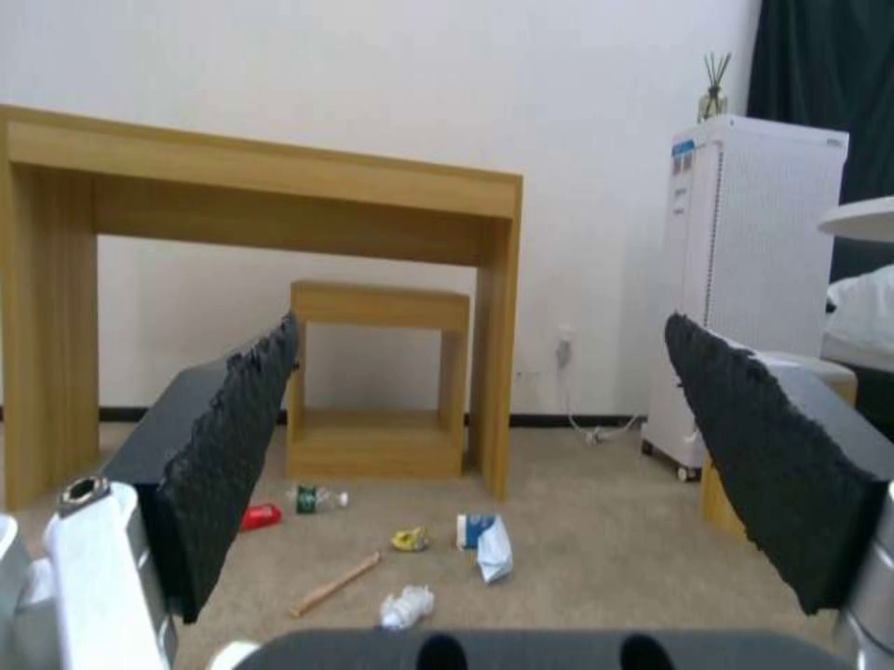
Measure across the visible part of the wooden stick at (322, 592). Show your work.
Physical size ≈ 23.4 cm
Endpoints: (290, 614), (380, 554)
Apparent size = √((380 - 290)² + (614 - 554)²) = 108 px
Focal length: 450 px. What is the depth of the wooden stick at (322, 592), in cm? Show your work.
Depth = focal length × physical size / apparent size = 450 × 23.4 / 108 = 97.5 cm
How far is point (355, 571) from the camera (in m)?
1.018
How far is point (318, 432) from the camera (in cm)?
153.6
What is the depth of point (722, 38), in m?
2.163
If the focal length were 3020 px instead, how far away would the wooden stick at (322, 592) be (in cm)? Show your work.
Depth = focal length × physical size / apparent size = 3020 × 23.4 / 108 = 654.3 cm
